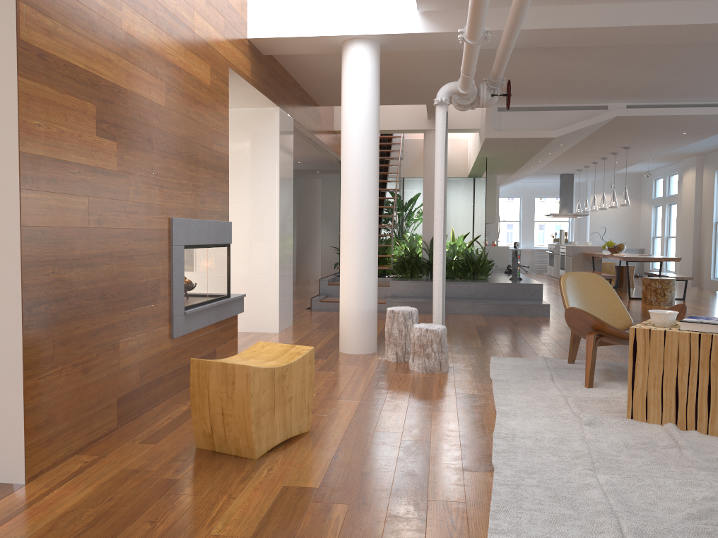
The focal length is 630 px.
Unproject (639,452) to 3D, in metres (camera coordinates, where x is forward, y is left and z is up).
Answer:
(2.91, -1.30, -0.86)

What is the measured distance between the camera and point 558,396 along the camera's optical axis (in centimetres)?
386

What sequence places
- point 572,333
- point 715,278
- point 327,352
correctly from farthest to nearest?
point 715,278 > point 327,352 > point 572,333

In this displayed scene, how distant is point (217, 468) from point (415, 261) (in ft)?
22.5

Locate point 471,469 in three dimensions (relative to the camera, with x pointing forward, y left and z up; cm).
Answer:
(269, -48, -86)

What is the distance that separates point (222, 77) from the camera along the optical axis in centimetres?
461

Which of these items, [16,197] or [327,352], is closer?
[16,197]

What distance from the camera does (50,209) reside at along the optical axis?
2614 mm

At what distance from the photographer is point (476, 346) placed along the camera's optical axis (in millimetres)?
5728

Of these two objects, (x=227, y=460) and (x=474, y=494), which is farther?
(x=227, y=460)

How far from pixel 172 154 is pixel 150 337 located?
1110mm

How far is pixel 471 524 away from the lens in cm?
218

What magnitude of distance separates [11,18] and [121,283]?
4.32 ft

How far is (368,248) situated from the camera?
5.26 m

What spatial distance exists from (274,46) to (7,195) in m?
3.47

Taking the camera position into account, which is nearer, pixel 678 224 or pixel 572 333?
pixel 572 333

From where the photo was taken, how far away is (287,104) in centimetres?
659

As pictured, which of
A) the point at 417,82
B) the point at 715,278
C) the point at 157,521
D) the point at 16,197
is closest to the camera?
the point at 157,521

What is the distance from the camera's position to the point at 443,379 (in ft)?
14.4

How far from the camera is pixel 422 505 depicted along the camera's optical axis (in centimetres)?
233

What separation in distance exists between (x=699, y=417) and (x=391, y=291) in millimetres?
5763

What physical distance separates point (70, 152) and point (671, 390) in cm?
317

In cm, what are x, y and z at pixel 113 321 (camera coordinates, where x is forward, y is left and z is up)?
(313, 123, -26)
